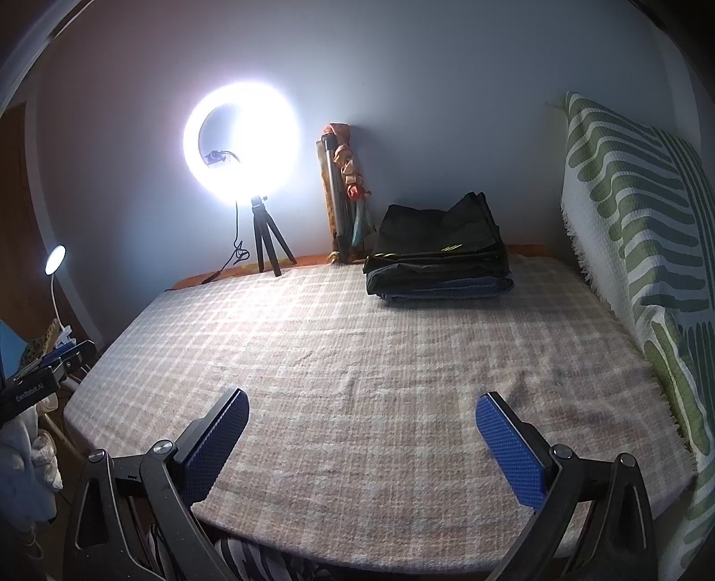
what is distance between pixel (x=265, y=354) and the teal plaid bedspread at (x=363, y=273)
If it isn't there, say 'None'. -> None
Depth comparison between pixel (x=256, y=401) and pixel (x=276, y=210): which is farther? -> pixel (x=276, y=210)
Less than 100 mm between the lens and pixel (x=531, y=501)? Yes or no? -> yes
Is the bedspread at (x=358, y=339) or pixel (x=426, y=216) the nearer one? If it isn't there, say 'None'. -> the bedspread at (x=358, y=339)
